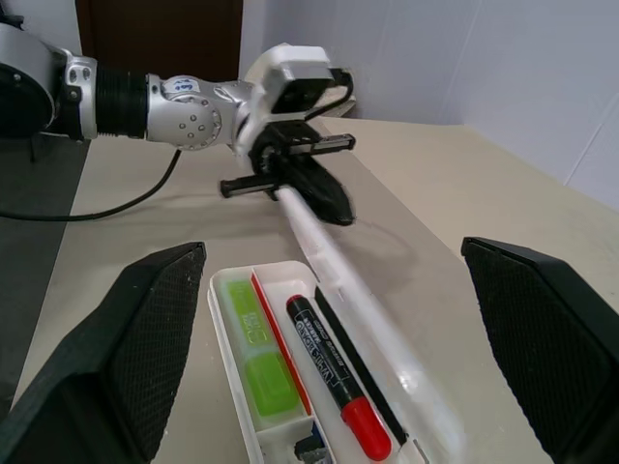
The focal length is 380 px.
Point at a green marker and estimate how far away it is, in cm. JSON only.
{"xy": [267, 374], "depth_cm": 24.0}
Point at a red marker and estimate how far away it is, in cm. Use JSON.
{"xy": [360, 418], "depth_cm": 22.2}
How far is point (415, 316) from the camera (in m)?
0.319
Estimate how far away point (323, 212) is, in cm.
29.3
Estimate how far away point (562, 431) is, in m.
0.065
